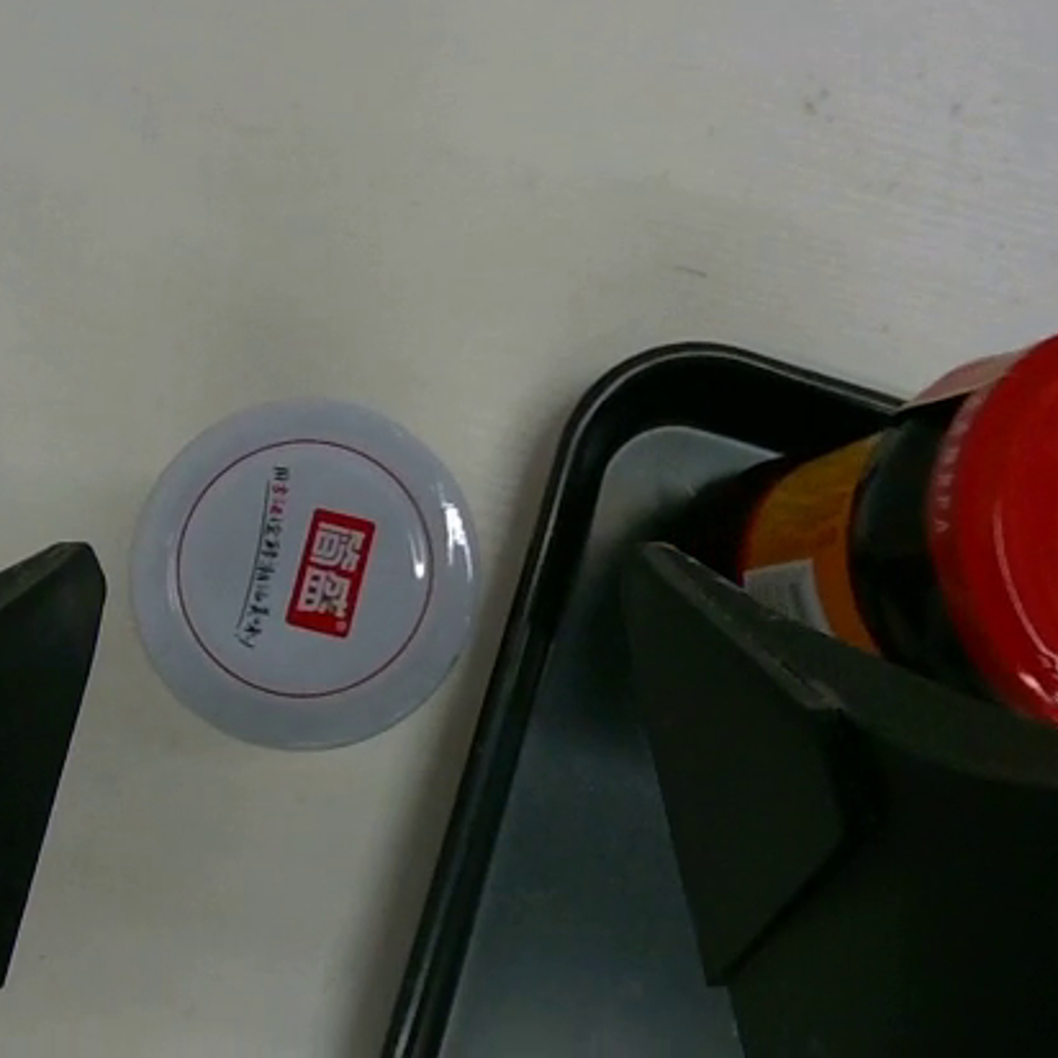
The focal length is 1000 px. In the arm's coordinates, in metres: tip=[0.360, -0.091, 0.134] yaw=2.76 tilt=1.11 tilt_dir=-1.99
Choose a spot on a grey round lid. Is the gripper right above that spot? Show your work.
Grey round lid: at (301, 571)
Where the gripper would land: (352, 583)
Gap right in the image ≈ -0.009 m
Gap up in the image ≈ 0.003 m
Image right, in the arm's axes = (cos(yaw), sin(yaw)) = (cos(2.76), sin(2.76)) = (-0.928, 0.372)
Image up, in the arm's axes = (-sin(yaw), cos(yaw)) = (-0.372, -0.928)
Move = gap right × image right + gap up × image up = -0.009 × (-0.928, 0.372) + 0.003 × (-0.372, -0.928) = (0.007, -0.006) m
Goal = tip + move = (0.360, -0.091) + (0.007, -0.006) = (0.367, -0.097) m
Distance to move = √(0.007² + (-0.006)²) = 0.009 m
Lined up (within 0.02 m)? 0.009 < 0.02, so yes
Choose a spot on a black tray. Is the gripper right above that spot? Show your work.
Black tray: at (553, 943)
Where the gripper would land: (352, 583)
Gap right in the image ≈ 0.054 m
Gap up in the image ≈ -0.082 m
Image right, in the arm's axes = (cos(yaw), sin(yaw)) = (cos(2.76), sin(2.76)) = (-0.928, 0.372)
Image up, in the arm's axes = (-sin(yaw), cos(yaw)) = (-0.372, -0.928)
Move = gap right × image right + gap up × image up = 0.054 × (-0.928, 0.372) + (-0.082) × (-0.372, -0.928) = (-0.020, 0.096) m
Goal = tip + move = (0.360, -0.091) + (-0.020, 0.096) = (0.340, 0.005) m
Distance to move = √((-0.020)² + 0.096²) = 0.098 m
Lined up (within 0.02 m)? 0.098 ≥ 0.02, so no
